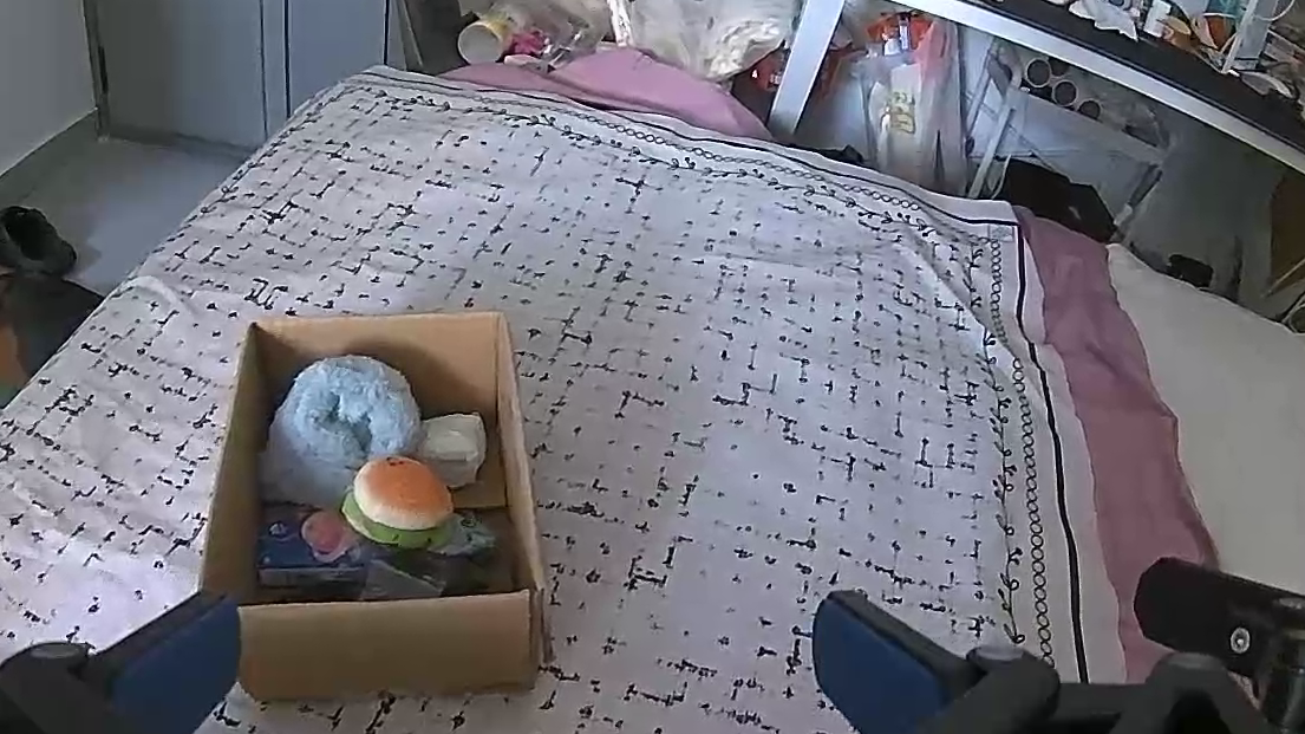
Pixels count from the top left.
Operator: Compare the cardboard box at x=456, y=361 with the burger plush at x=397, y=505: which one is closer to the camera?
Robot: The burger plush.
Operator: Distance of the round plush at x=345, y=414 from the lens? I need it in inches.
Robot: 18 in.
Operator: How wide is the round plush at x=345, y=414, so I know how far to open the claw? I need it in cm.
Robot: 8 cm.
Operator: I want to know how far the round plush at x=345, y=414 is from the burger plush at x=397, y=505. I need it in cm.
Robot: 7 cm.
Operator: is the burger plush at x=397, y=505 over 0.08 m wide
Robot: No.
